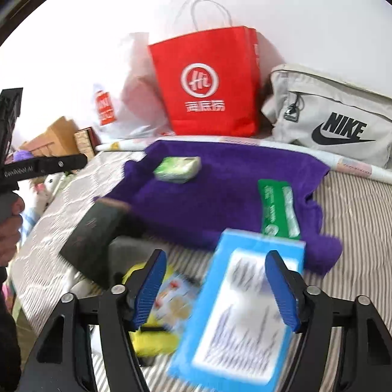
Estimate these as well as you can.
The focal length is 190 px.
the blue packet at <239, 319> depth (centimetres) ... 13
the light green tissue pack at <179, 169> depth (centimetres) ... 32
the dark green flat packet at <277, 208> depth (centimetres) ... 27
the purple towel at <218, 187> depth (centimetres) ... 32
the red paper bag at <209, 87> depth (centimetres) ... 35
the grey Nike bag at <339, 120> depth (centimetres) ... 27
